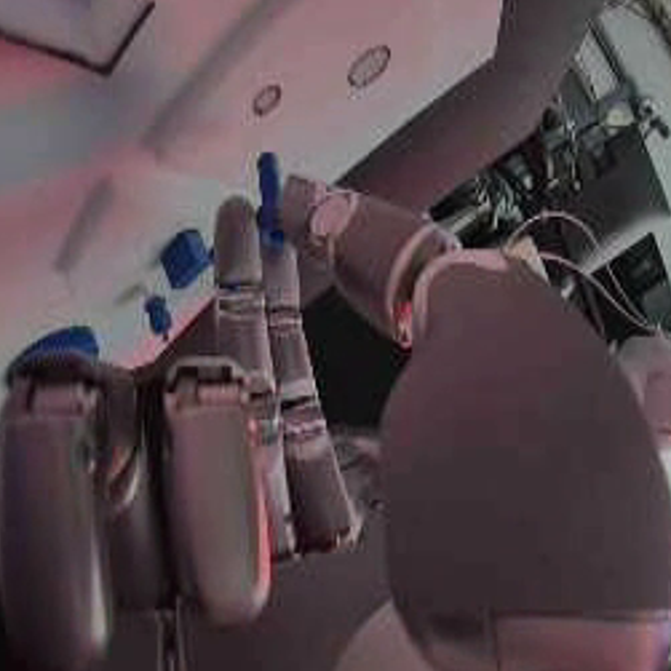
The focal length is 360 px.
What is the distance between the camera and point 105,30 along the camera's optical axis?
5.9 centimetres

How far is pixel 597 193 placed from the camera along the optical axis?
43.43 inches

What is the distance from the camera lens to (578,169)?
114.7 centimetres

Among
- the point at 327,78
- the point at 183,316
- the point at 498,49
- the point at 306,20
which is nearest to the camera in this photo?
the point at 306,20

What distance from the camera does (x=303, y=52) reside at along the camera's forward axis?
119 millimetres

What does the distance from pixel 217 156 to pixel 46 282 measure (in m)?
0.092

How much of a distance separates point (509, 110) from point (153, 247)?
1.230 ft

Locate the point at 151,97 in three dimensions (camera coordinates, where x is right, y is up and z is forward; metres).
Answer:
(-0.059, 0.060, 0.096)

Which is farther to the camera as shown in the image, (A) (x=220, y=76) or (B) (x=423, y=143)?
(B) (x=423, y=143)

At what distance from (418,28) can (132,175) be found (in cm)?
13.5

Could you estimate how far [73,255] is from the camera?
0.135 m

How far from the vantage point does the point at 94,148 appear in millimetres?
97

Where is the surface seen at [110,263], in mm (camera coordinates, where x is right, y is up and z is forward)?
(-112, 29, 160)

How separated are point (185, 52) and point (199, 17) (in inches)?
0.42

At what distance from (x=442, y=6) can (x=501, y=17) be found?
6.6cm

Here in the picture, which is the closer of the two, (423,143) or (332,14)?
(332,14)

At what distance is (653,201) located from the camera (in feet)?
3.190

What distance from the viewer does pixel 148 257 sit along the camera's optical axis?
17.7cm

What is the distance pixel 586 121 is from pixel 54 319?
5.127 feet

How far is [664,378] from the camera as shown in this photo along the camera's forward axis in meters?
0.327

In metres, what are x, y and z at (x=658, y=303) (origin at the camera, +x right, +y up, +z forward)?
(2.397, 0.199, 2.010)

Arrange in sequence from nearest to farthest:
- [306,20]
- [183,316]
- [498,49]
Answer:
[306,20], [498,49], [183,316]
